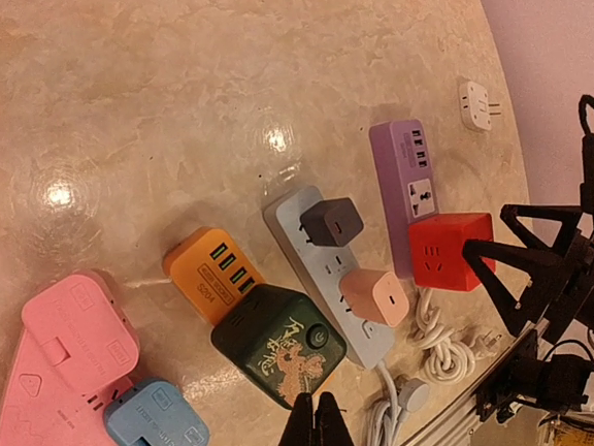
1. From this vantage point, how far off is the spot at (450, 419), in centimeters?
approximately 42.1 centimeters
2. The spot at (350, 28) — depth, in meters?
approximately 0.342 meters
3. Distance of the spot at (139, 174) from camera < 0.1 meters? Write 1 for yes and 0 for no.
0
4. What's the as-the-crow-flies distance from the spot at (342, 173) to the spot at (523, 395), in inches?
approximately 18.4 inches
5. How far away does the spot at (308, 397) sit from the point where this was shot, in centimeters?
approximately 8.6 centimeters
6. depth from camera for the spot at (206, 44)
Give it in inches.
approximately 10.5 inches
